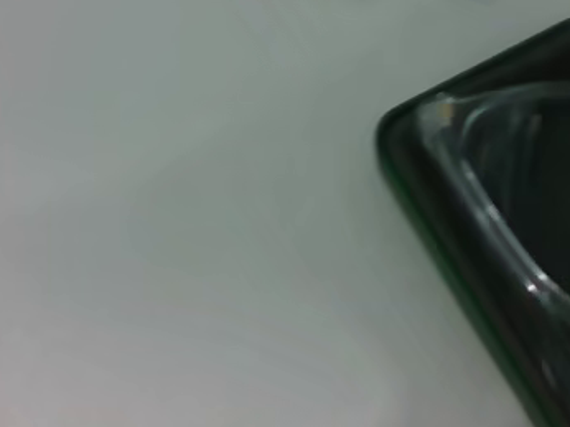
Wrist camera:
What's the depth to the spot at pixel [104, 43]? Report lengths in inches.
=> approximately 10.9 in
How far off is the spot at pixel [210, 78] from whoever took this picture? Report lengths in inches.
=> approximately 10.5 in
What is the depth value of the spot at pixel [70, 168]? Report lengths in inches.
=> approximately 10.4 in
